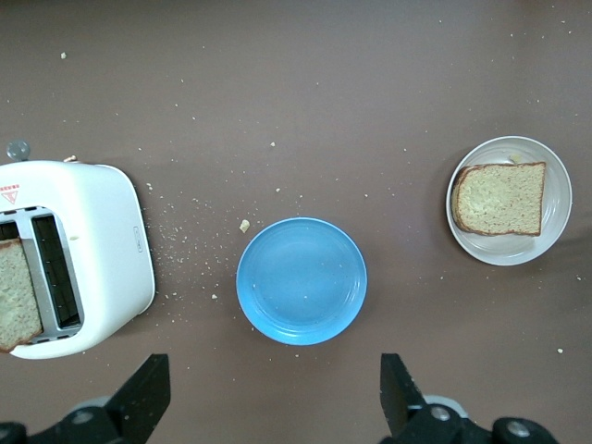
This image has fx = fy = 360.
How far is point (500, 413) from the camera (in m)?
0.600
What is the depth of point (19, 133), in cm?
52.7
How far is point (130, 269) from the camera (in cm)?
46.8
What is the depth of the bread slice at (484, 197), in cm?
56.4
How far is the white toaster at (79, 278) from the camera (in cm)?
40.6
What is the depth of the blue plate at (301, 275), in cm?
55.0
